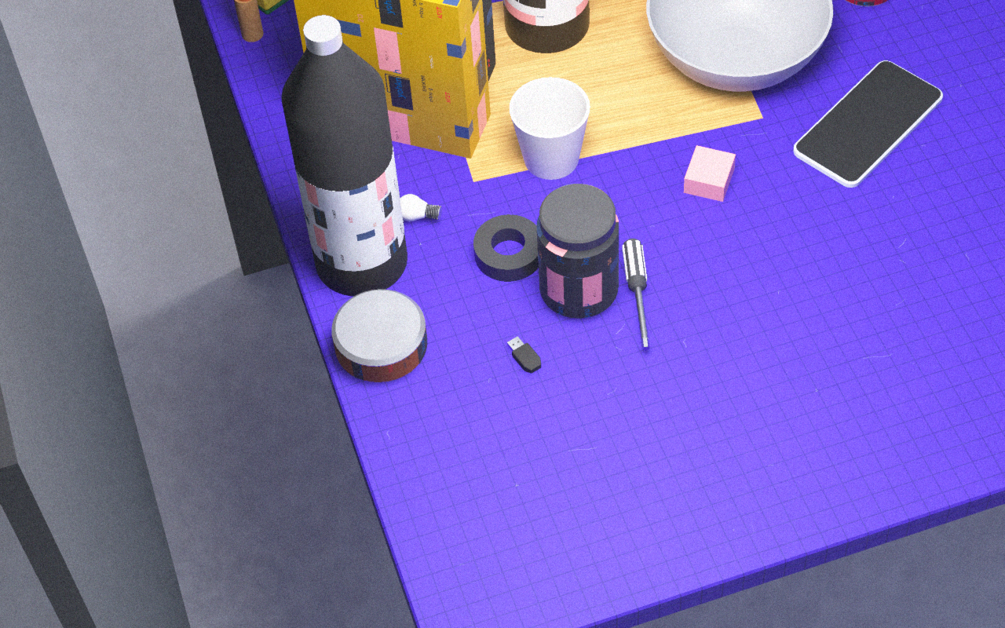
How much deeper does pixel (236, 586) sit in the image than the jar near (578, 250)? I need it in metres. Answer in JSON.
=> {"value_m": 0.97}
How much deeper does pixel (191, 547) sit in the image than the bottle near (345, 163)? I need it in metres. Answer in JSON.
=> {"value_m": 1.05}
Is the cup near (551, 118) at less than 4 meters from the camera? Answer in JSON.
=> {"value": true}
